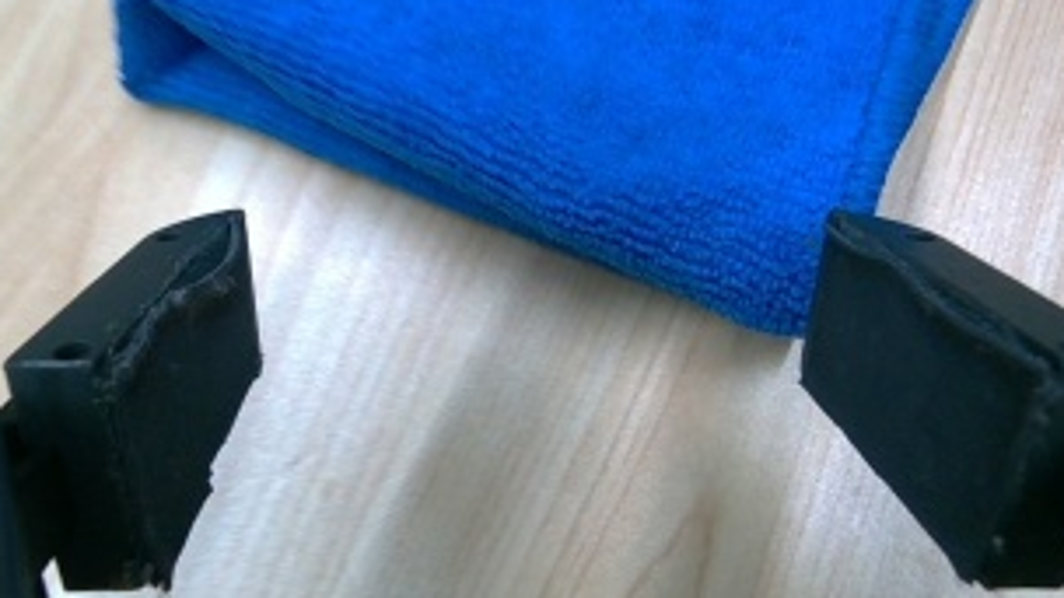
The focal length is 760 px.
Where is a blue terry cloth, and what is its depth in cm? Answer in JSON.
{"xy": [610, 43], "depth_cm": 14.6}
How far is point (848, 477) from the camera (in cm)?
11.8
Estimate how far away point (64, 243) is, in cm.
15.5
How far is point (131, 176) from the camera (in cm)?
15.9
